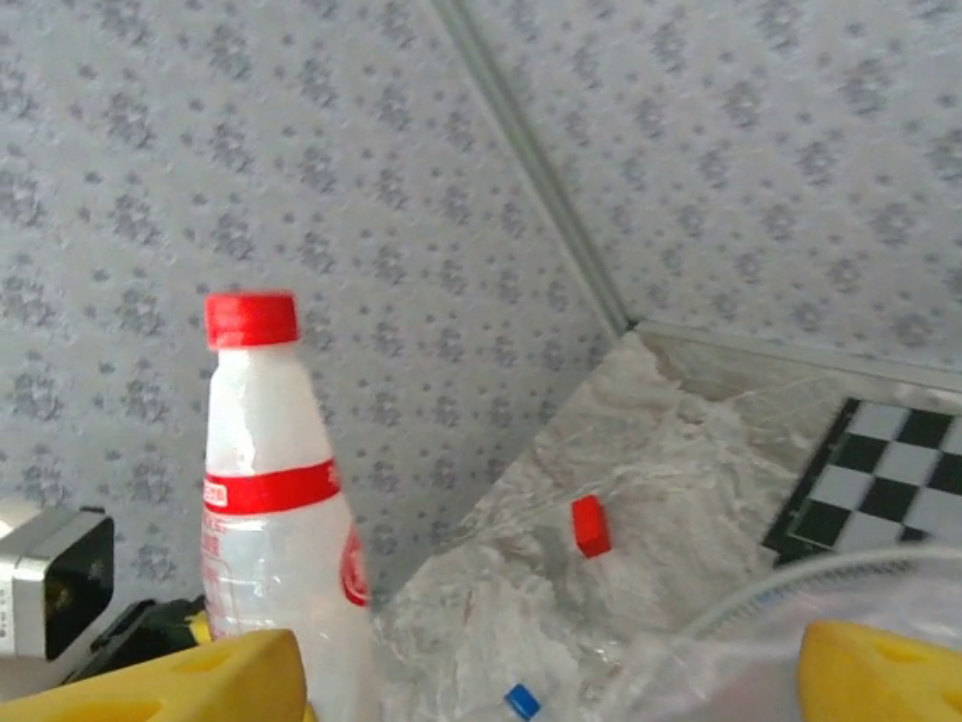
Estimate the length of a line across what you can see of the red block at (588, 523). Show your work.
Physical size ≈ 6.6 cm
Edge pixels: (582, 497), (596, 557)
Size in pixels = √((596 − 582)² + (557 − 497)²) = 62 px
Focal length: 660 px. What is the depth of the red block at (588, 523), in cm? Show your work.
Depth = focal length × physical size / size in pixels = 660 × 6.6 / 62 = 70.3 cm
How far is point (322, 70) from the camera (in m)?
0.686
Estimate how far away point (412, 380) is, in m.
0.830
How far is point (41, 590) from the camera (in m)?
0.224
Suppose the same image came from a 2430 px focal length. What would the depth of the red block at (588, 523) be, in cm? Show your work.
Depth = focal length × physical size / size in pixels = 2430 × 6.6 / 62 = 258.7 cm
